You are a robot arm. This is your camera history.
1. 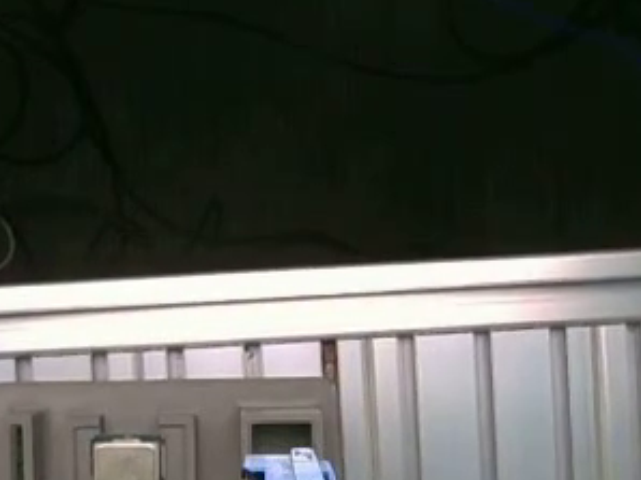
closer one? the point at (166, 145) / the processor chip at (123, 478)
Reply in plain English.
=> Looks like the processor chip at (123, 478).
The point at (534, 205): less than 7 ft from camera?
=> Yes.
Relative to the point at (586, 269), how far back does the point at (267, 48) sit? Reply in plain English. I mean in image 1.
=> Just about 2.8 ft.
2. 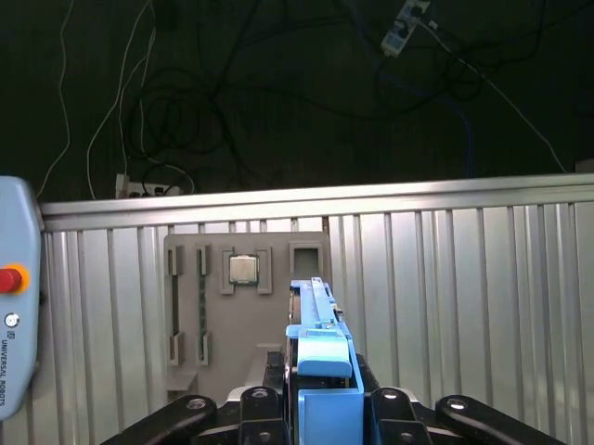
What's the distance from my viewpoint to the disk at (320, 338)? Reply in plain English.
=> Maybe 0.4 ft.
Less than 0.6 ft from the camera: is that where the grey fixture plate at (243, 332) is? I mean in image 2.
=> No.
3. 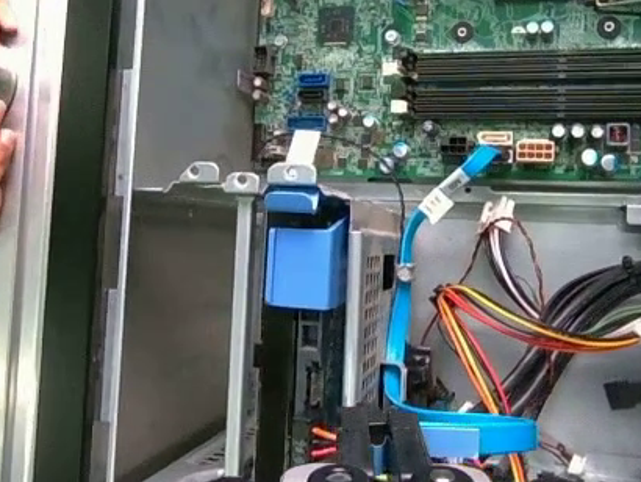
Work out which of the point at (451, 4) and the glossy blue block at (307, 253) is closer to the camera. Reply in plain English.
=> The glossy blue block at (307, 253) is closer to the camera.
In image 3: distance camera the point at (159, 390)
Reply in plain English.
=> Close to 0.9 ft.
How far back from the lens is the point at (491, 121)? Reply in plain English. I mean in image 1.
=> 4.4 ft, roughly.
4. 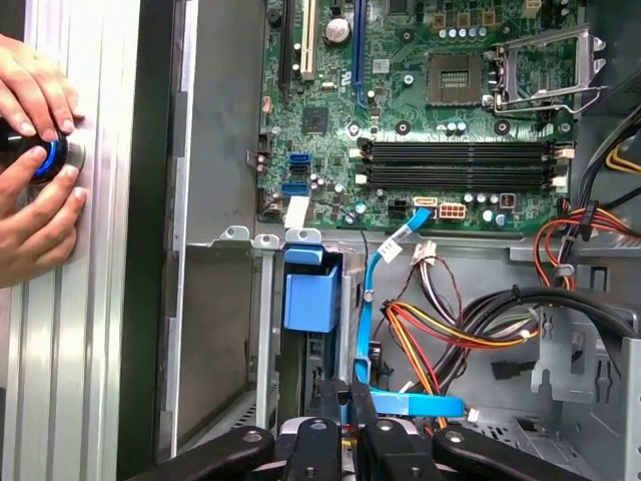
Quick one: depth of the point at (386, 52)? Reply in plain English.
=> 1.0 ft from the camera.
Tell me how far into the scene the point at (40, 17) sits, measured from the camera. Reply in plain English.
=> About 1.3 ft.
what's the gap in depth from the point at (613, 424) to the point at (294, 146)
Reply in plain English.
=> 0.3 ft behind.
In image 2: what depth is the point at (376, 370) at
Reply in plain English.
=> 1.5 ft, roughly.
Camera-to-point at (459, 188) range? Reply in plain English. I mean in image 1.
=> It's roughly 4.3 ft from the lens.
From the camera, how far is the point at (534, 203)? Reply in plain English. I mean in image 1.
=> The depth is 4.4 ft.
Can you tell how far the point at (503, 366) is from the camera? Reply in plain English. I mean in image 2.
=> The camera is 1.5 ft from the point at (503, 366).
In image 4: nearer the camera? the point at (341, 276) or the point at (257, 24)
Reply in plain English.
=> The point at (341, 276) is closest.
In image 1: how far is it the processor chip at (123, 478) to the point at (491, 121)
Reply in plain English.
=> My estimate is 3.4 ft.
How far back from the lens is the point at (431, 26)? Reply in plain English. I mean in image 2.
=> About 4.3 ft from the camera.
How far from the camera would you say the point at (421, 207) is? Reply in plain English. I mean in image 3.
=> 0.9 ft from the camera.
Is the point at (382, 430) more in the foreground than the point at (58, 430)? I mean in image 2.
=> Yes.
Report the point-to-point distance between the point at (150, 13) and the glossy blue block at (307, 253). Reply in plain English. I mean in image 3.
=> I get 0.4 ft.
